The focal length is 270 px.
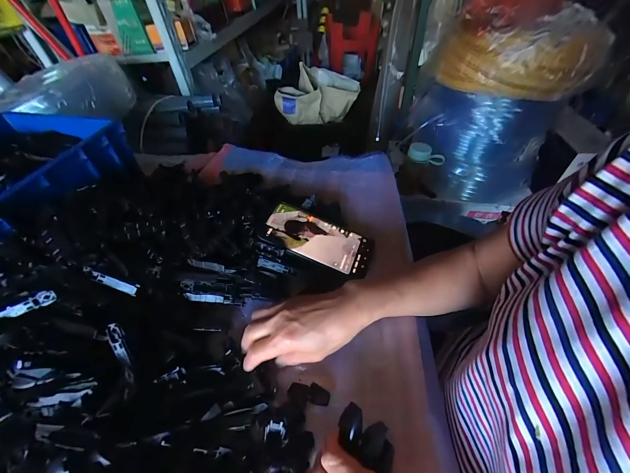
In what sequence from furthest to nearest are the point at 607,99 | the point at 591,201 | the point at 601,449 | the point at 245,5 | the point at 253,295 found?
the point at 607,99 > the point at 245,5 > the point at 253,295 > the point at 591,201 > the point at 601,449

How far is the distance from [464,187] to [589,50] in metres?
0.375

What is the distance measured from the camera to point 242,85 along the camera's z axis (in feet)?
3.982

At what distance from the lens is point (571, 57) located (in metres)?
0.561

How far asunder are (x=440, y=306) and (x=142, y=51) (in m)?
1.084

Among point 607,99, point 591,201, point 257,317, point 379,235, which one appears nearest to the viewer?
point 591,201

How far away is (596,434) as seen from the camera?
0.143 metres

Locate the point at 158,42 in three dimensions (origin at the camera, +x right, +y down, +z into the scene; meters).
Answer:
(-0.460, -0.569, 0.805)

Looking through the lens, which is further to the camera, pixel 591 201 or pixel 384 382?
pixel 384 382

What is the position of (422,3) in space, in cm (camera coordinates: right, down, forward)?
(33.7, -73.0, 85.9)

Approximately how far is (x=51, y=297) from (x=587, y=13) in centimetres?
104.6

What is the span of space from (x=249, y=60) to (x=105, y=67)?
814 millimetres

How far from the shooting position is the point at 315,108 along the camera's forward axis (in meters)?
1.086

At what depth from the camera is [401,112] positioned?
1203 mm

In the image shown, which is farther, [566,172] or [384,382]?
[566,172]

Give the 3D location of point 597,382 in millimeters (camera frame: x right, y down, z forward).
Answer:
(156, 80, 151)

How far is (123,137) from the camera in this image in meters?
0.498

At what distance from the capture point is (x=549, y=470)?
0.156 metres

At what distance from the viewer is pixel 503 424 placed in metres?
0.191

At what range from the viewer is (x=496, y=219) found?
2.964 ft

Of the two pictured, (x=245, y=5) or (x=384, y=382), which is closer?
(x=384, y=382)

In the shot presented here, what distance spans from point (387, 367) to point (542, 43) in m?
0.701

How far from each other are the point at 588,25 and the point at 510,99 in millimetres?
187
